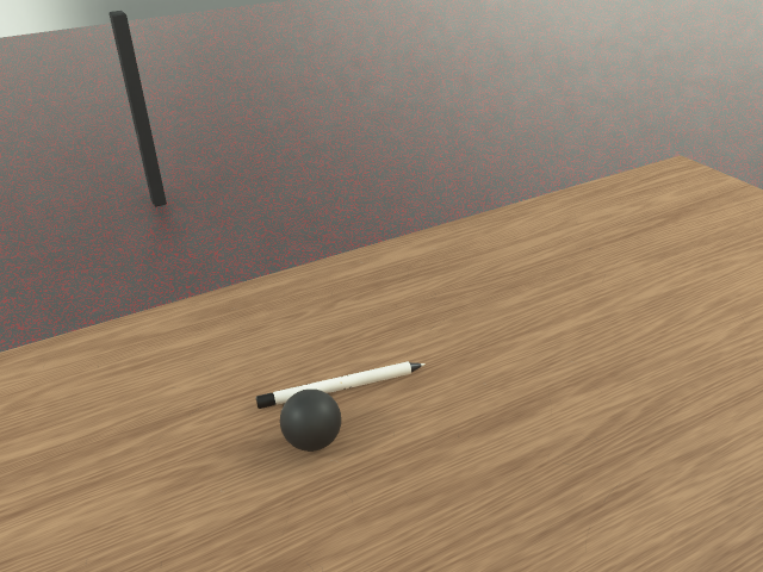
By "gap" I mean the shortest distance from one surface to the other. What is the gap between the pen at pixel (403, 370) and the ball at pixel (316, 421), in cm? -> 2.5
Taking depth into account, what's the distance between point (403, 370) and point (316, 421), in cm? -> 10.6
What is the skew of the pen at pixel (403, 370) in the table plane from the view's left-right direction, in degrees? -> 18
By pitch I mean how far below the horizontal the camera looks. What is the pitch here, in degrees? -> 33
